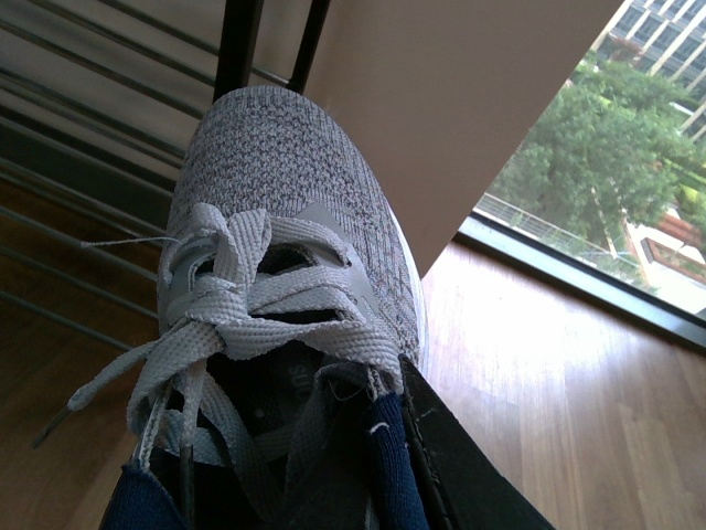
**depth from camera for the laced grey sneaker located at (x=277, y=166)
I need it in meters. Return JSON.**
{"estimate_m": 0.153}

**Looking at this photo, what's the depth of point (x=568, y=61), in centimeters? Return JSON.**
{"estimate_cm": 36.7}

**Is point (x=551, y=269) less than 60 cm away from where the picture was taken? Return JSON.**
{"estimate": false}

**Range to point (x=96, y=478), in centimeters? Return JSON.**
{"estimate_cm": 50.5}

